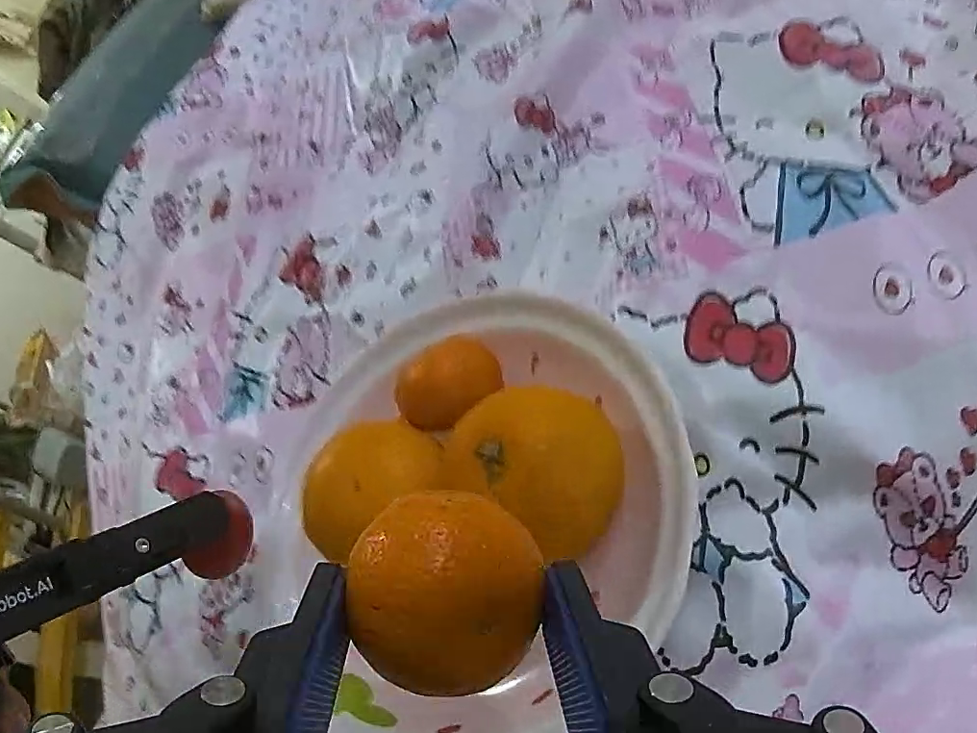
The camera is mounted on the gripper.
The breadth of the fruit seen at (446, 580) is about 3.7 cm.
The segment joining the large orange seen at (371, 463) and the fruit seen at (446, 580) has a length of 12.0 cm.
